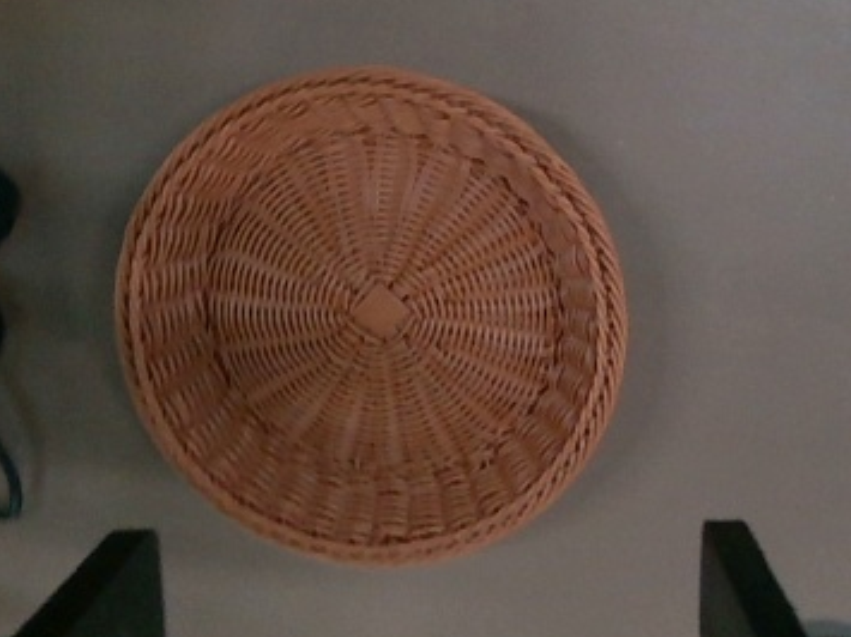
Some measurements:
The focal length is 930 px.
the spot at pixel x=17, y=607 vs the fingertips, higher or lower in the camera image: lower
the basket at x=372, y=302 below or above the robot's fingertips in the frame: above
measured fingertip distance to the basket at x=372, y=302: 416 millimeters
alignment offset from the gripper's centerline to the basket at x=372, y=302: 96 millimeters to the left; 62 millimeters down
